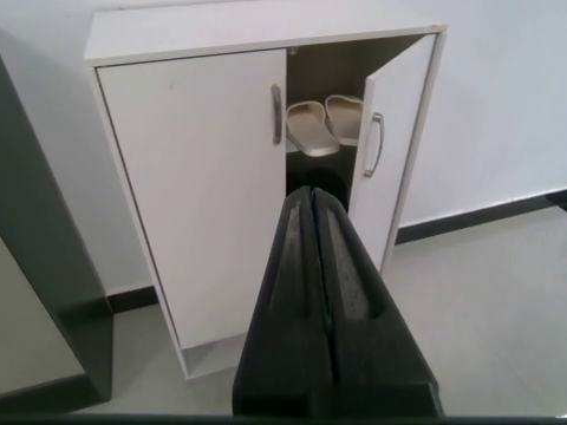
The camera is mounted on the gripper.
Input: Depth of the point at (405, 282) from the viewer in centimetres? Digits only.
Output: 119.1
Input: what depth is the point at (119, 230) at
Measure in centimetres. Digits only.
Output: 95.2
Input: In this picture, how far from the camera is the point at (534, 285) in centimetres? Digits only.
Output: 121.3
